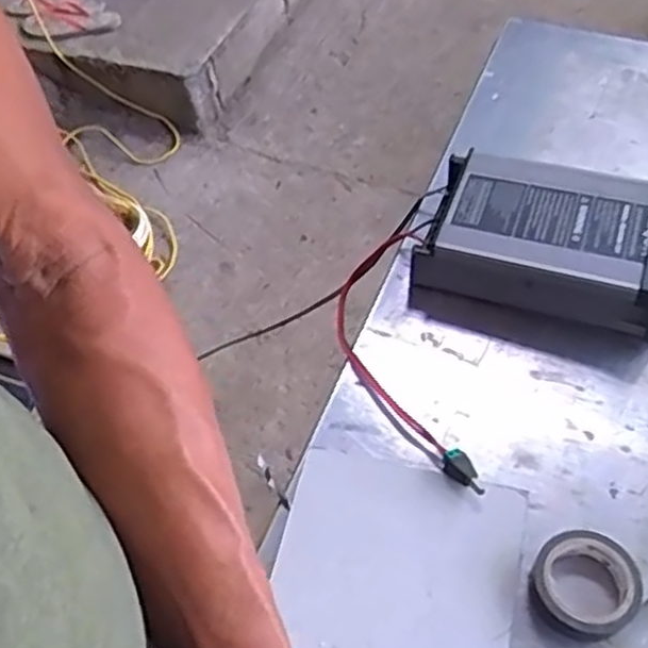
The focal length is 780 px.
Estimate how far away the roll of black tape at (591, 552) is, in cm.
43.9
